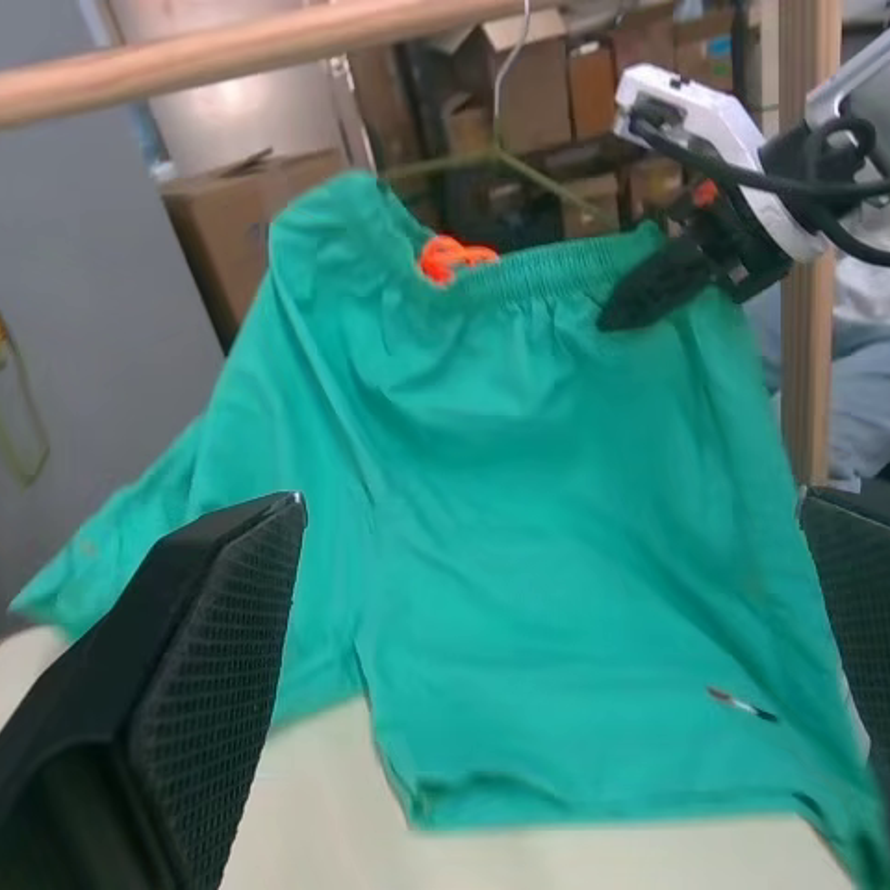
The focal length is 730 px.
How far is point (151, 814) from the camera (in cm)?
6.1
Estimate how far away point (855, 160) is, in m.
0.295
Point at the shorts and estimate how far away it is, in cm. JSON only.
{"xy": [533, 536], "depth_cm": 43.7}
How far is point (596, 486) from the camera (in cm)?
43.0
